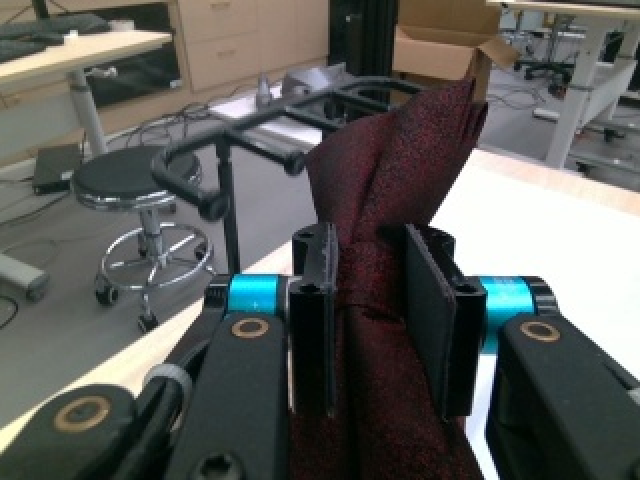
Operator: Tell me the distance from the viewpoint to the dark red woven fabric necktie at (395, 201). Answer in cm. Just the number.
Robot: 12
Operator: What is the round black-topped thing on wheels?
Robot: A rolling stool
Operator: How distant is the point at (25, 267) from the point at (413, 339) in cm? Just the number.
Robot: 155
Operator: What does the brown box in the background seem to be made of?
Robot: Cardboard
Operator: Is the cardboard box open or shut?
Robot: The cardboard box is open.
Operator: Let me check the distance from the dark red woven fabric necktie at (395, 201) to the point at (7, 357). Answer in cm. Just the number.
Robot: 136
